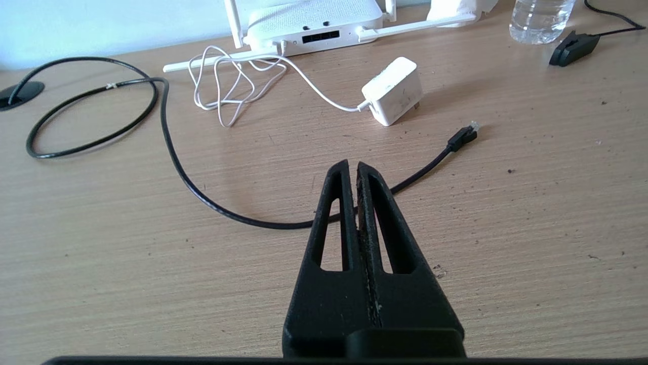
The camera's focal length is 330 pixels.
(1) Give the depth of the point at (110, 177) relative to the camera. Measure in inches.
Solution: Around 14.0 inches
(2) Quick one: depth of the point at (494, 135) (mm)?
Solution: Around 327 millimeters
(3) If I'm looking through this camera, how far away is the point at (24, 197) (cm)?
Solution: Around 34.9 centimeters
